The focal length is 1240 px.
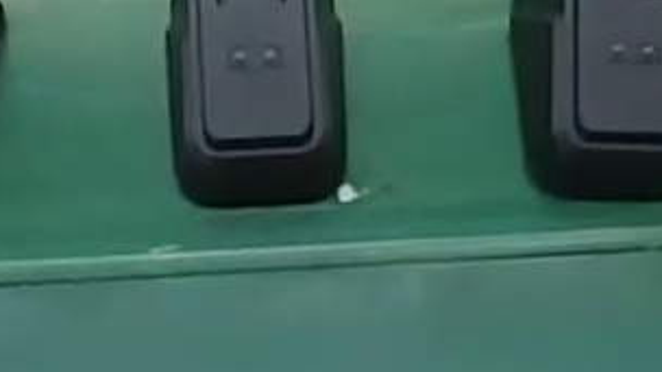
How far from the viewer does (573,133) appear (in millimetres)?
293

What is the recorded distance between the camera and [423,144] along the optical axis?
12.43 inches

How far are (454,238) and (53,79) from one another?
113mm

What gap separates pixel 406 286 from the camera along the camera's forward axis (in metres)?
0.278

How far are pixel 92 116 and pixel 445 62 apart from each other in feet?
0.307

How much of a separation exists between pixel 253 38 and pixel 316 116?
0.024 meters

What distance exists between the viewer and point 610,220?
0.302 metres

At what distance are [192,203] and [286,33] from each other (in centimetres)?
4.8

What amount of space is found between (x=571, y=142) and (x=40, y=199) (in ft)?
0.429

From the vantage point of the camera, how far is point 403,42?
13.05 inches

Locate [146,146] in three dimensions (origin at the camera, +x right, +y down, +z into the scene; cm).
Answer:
(-4.6, -1.0, 31.0)

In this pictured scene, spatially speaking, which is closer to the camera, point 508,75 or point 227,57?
point 227,57

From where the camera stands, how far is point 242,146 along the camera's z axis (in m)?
0.289

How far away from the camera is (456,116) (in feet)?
1.051

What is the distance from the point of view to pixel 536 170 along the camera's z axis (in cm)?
30.9

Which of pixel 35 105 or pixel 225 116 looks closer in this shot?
pixel 225 116

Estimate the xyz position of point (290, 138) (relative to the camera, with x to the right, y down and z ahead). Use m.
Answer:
(-0.010, -0.011, 0.290)

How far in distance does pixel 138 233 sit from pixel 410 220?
6.7 centimetres

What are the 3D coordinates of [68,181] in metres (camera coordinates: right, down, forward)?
(-0.066, -0.001, 0.309)

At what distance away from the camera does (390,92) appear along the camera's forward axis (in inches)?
12.73

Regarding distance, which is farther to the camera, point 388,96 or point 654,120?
point 388,96
